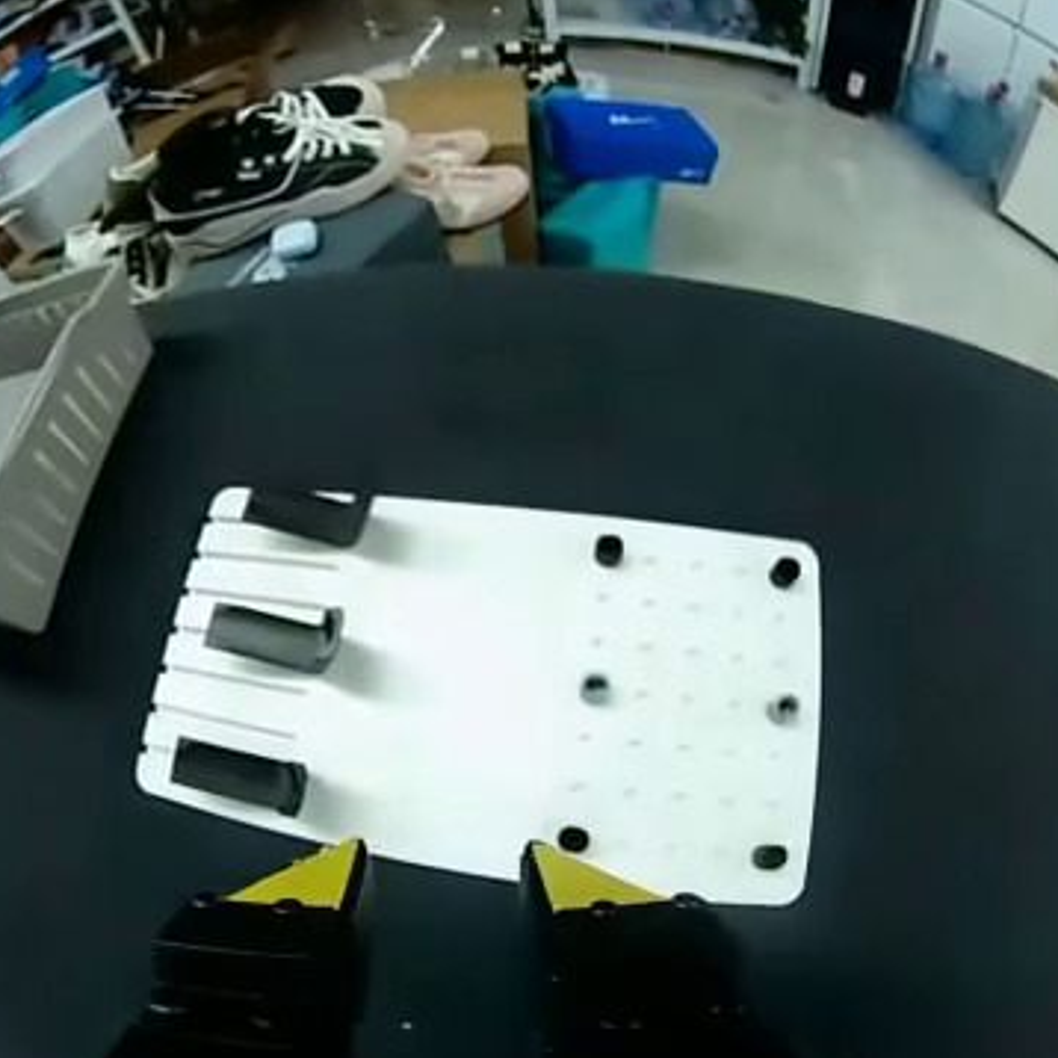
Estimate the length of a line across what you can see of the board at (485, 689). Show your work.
Actual span ~ 16.1 cm
Edges: (467, 873), (505, 505)
Span in pixels = sqrt((505 - 467)**2 + (873 - 505)**2) = 370 px
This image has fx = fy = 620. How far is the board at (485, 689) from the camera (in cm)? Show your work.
Distance from the camera = focal length * actual span / span in pixels = 620 * 16.1 / 370 = 27.0 cm
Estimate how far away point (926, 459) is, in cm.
26.3
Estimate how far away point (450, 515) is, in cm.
28.5
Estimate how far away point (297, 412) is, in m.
0.333
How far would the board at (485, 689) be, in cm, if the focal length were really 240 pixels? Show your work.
Distance from the camera = focal length * actual span / span in pixels = 240 * 16.1 / 370 = 10.4 cm
